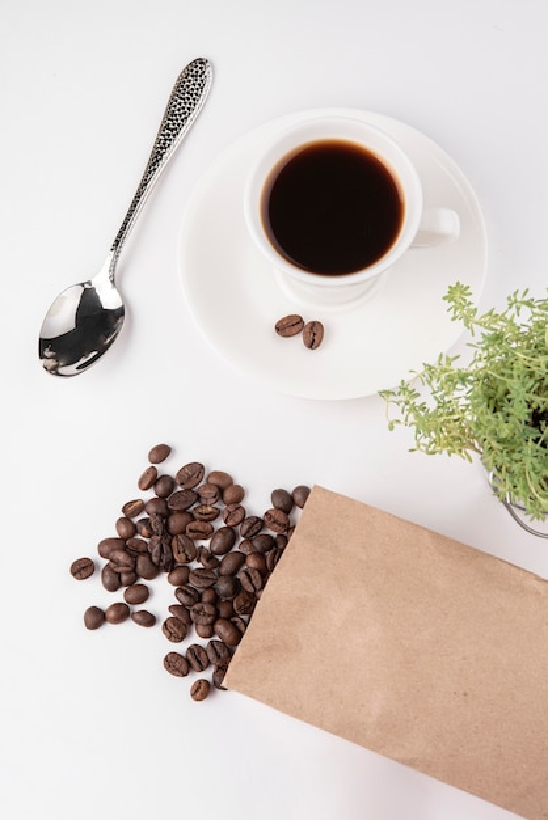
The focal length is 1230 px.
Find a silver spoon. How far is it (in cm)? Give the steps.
Position in the image: (98, 294)
Edge pixels: (57, 375), (206, 60)
Span in pixels = √((206 − 57)² + (375 − 60)²) = 348 px
Actual span ≈ 15.3 cm
Depth = focal length × actual span ÷ span in pixels = 1230 × 15.3 ÷ 348 = 54.1 cm
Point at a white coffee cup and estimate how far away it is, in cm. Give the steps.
Position in the image: (399, 178)
Edge pixels: (247, 186), (456, 236)
Span in pixels = √((456 − 247)² + (236 − 186)²) = 215 px
Actual span ≈ 8.6 cm
Depth = focal length × actual span ÷ span in pixels = 1230 × 8.6 ÷ 215 = 49.2 cm
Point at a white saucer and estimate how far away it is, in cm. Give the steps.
Position in the image: (352, 329)
Edge pixels: (181, 279), (483, 282)
Span in pixels = √((483 − 181)² + (282 − 279)²) = 302 px
Actual span ≈ 12.6 cm
Depth = focal length × actual span ÷ span in pixels = 1230 × 12.6 ÷ 302 = 51.3 cm
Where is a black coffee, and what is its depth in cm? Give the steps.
Position in the image: (332, 207)
Edge pixels: (262, 202), (403, 214)
Span in pixels = √((403 − 262)² + (214 − 202)²) = 142 px
Actual span ≈ 5.7 cm
Depth = focal length × actual span ÷ span in pixels = 1230 × 5.7 ÷ 142 = 49.4 cm
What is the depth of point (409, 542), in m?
0.467
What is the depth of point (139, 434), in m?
0.537
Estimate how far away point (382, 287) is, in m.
0.513
